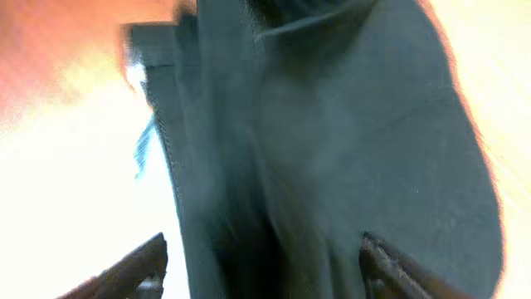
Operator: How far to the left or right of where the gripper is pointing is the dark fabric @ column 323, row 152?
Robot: I'd say 57 millimetres to the right.
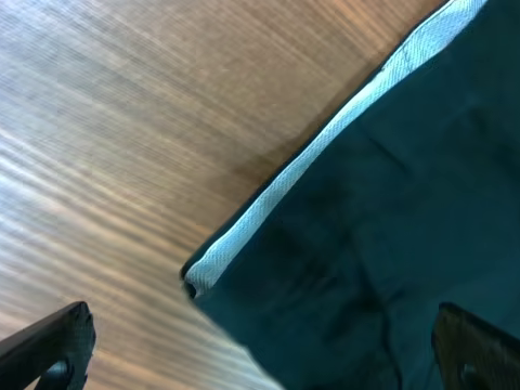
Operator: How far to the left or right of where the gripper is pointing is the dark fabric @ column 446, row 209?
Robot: I'd say 112 millimetres to the right.
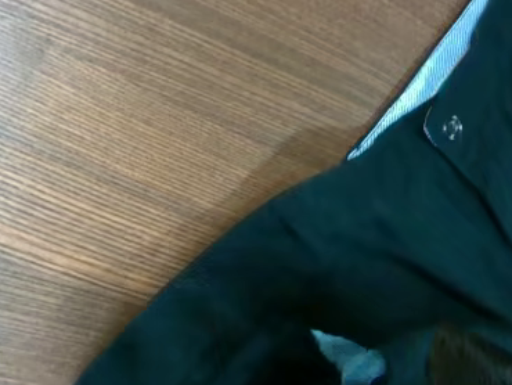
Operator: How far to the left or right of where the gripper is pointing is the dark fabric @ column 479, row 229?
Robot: I'd say 172 millimetres to the right.
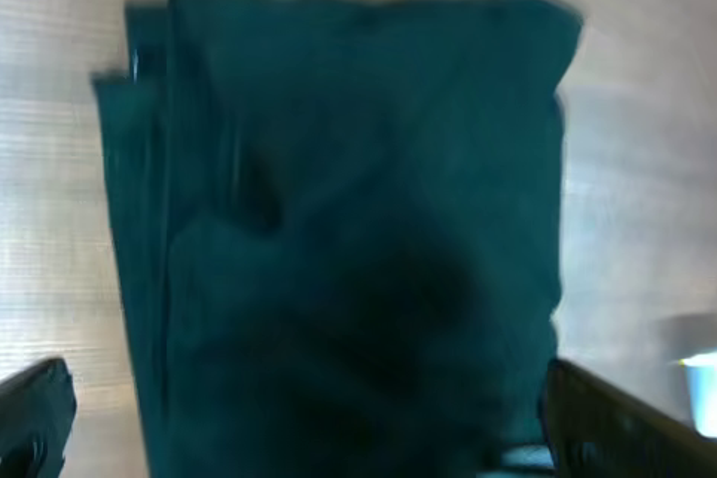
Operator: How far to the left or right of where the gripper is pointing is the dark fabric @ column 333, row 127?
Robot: I'd say 13 millimetres to the right.
